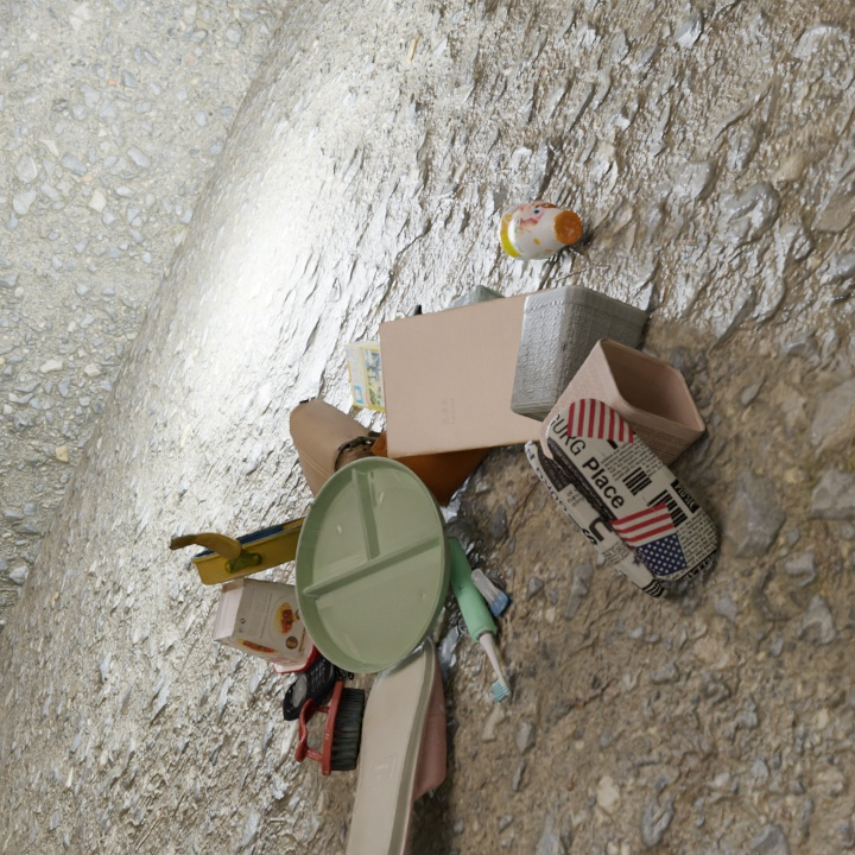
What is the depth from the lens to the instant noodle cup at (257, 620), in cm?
139.6
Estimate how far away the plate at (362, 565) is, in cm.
116.3
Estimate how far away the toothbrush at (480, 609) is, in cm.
107.6
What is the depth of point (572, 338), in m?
0.968
